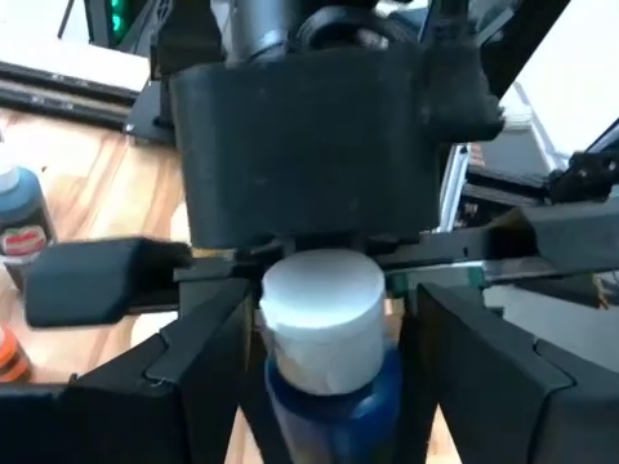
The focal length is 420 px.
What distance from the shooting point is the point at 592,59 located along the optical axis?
93.94 inches

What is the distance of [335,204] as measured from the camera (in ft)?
0.268

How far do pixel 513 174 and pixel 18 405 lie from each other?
761 millimetres

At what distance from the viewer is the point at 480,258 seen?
138 millimetres

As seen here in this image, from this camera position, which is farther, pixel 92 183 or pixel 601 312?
pixel 601 312

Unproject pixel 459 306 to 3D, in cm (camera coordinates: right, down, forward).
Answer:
(3.2, 1.6, 9.0)

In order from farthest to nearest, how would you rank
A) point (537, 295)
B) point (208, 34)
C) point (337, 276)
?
point (537, 295) → point (208, 34) → point (337, 276)

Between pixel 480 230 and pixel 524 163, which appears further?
pixel 524 163

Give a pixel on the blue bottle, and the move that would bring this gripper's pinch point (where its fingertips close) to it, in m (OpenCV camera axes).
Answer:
(321, 375), offset (-0.004, 0.011, -0.019)

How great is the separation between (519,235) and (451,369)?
0.059 meters

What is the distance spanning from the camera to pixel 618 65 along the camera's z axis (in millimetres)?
2211

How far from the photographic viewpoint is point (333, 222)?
0.082 metres

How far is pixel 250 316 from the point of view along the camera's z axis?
0.102 m

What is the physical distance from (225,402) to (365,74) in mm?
68

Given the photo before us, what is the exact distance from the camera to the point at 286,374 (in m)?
0.093

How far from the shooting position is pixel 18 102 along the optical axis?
529 mm

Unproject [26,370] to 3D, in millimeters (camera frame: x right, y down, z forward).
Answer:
(-227, 111, 324)

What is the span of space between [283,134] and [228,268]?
2.48 inches
